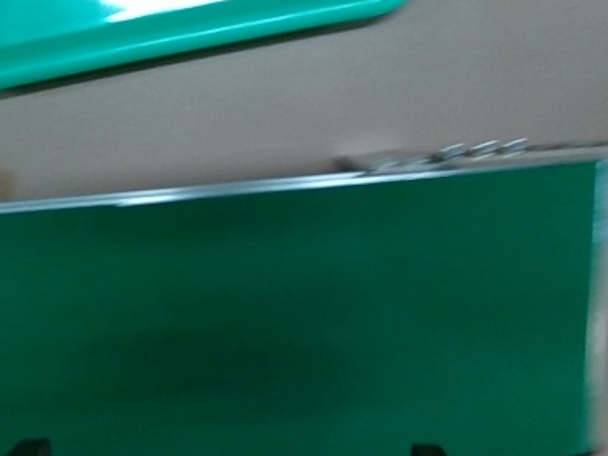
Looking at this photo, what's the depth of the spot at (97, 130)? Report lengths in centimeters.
31.8 centimetres

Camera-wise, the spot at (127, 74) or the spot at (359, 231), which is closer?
the spot at (359, 231)

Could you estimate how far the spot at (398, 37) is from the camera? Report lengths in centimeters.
32.1 centimetres

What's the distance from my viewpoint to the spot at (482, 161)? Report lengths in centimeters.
27.2 centimetres

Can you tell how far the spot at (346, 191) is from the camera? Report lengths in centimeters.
26.4 centimetres

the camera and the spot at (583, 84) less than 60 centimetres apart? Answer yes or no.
yes

